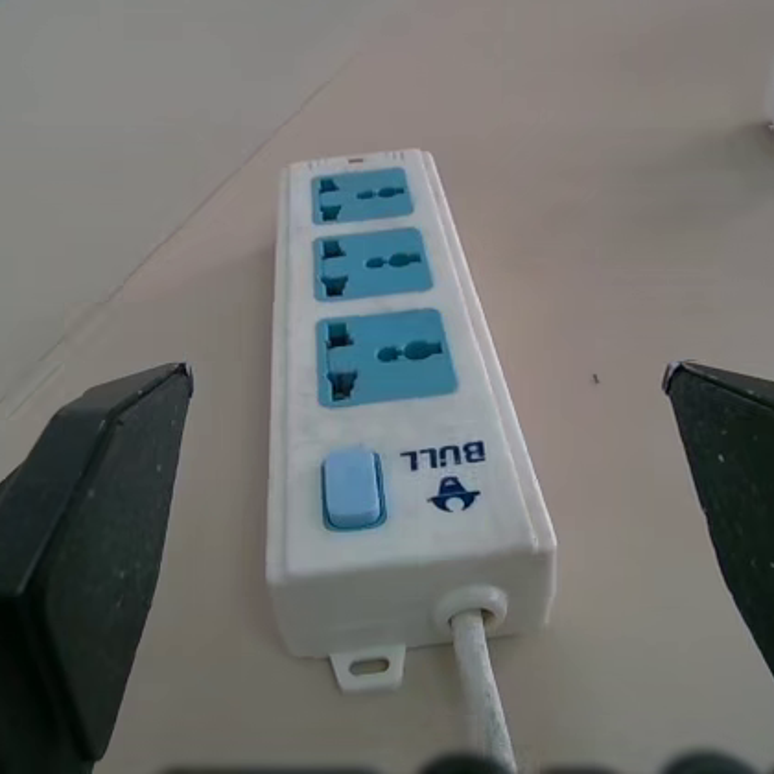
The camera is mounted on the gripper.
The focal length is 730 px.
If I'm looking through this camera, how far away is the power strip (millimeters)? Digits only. 140
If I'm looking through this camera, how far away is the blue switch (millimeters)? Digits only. 147
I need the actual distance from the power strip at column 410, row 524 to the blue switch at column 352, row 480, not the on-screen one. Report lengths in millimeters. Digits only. 15
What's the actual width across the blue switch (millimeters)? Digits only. 12
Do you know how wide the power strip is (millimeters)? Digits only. 56
